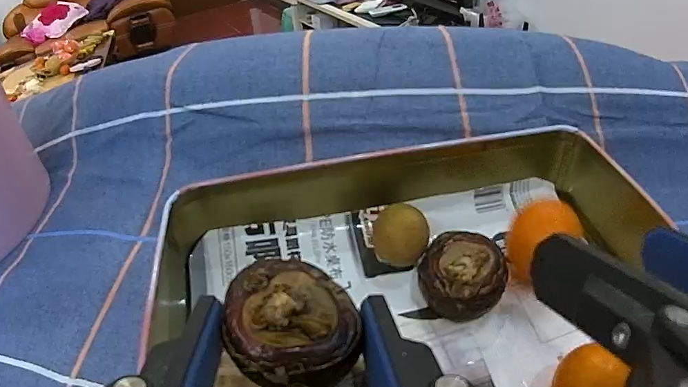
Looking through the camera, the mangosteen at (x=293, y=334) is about 0.104 m away.
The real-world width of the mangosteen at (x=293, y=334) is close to 0.041 m.
